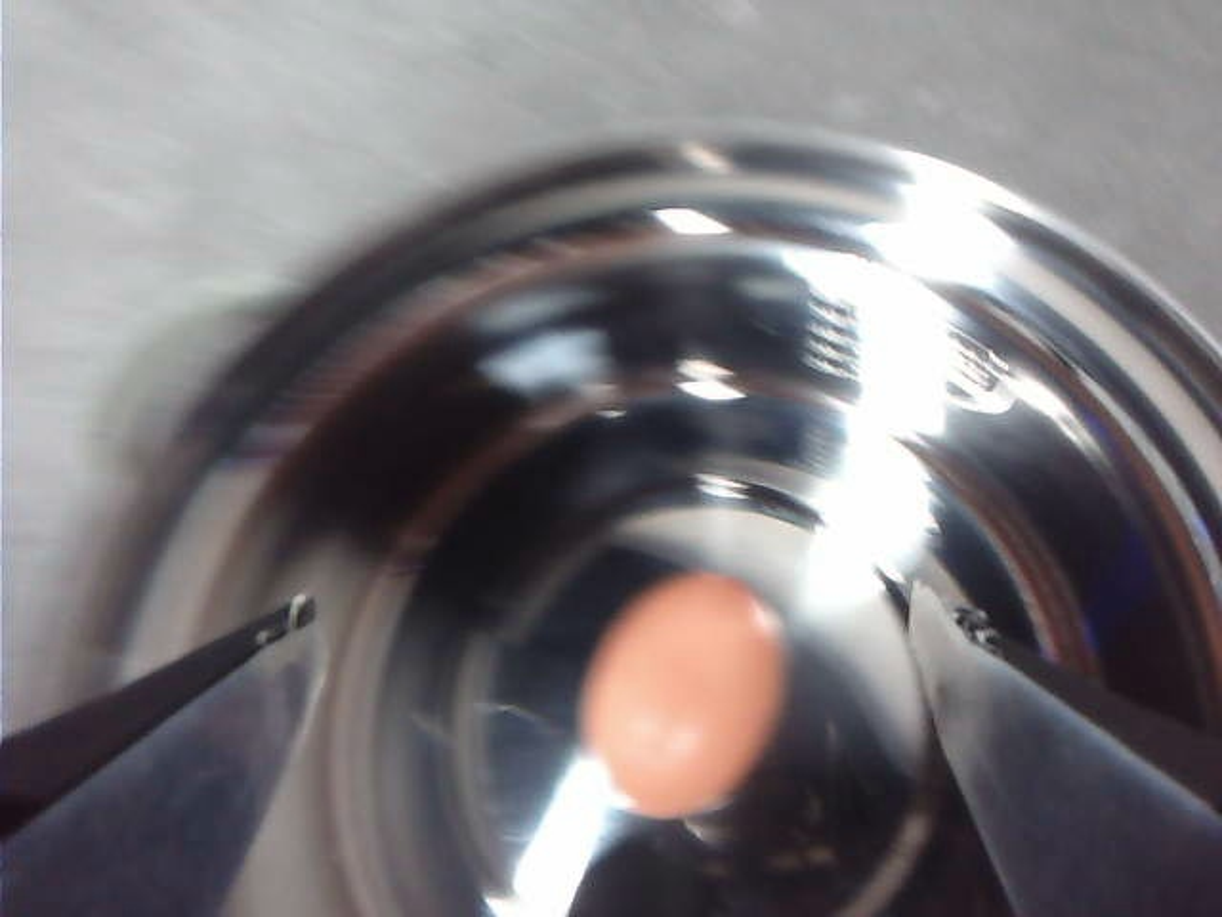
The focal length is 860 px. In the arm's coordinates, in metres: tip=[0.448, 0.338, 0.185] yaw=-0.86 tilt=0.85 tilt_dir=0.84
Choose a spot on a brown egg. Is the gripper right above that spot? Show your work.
Brown egg: at (684, 679)
Going straight down, the gripper lands at: (666, 709)
Error right in the image ≈ 0.004 m
Error up in the image ≈ 0.007 m
Image right, in the arm's axes = (cos(yaw), sin(yaw)) = (cos(-0.86), sin(-0.86)) = (0.652, -0.758)
Image up, in the arm's axes = (-sin(yaw), cos(yaw)) = (0.758, 0.652)
Move = error right × image right + error up × image up = 0.004 × (0.652, -0.758) + 0.007 × (0.758, 0.652) = (0.008, 0.002) m
Goal = tip + move = (0.448, 0.338) + (0.008, 0.002) = (0.456, 0.340) m
Distance to move = √(0.008² + 0.002²) = 0.008 m
Lined up (within 0.02 m)? 0.008 < 0.02, so yes
